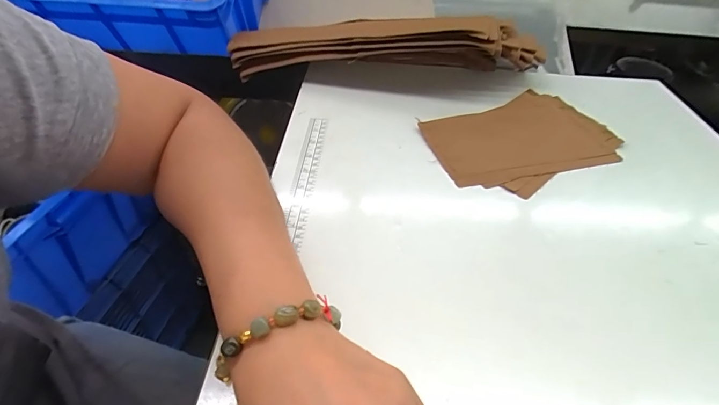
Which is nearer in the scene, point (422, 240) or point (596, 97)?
point (422, 240)

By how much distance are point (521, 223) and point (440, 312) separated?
14.6 cm

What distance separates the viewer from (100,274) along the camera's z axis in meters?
0.669

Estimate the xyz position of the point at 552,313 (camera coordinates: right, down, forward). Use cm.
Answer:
(21.5, 12.4, 42.4)

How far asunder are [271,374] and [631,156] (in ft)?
1.463

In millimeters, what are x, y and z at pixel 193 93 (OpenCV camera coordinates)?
(-136, -90, 312)

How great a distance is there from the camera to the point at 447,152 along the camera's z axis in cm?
41.2

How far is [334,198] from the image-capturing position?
44.4 cm

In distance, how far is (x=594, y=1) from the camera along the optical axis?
813 millimetres

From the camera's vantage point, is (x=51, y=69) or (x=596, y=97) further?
(x=596, y=97)

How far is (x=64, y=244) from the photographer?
22.48 inches

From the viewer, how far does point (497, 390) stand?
1.454 feet

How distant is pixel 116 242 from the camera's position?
0.687m

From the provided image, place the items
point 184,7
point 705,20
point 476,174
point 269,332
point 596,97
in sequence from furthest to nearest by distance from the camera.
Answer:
point 705,20 → point 596,97 → point 184,7 → point 476,174 → point 269,332

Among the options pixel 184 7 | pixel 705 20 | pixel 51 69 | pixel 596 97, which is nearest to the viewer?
pixel 51 69

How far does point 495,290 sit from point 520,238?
7.2 cm

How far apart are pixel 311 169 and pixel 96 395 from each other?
26.6 centimetres

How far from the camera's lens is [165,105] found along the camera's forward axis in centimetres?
29.2

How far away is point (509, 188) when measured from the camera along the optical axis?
15.06 inches

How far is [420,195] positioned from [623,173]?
0.730 ft

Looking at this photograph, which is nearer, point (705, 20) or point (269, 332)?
point (269, 332)

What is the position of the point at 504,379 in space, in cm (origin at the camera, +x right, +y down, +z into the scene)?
(16.9, 20.6, 44.1)

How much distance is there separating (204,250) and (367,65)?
416 millimetres
